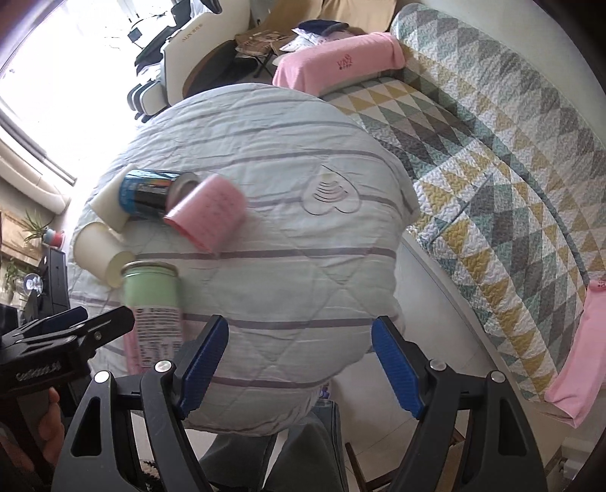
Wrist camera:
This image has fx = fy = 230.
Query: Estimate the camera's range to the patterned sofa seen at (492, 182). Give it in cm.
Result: About 56.8 centimetres
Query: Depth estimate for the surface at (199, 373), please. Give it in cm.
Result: About 7.9 centimetres
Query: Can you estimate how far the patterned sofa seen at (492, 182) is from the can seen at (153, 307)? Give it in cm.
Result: About 94.7 centimetres
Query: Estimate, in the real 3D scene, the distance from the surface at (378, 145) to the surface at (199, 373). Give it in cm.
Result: About 31.4 centimetres
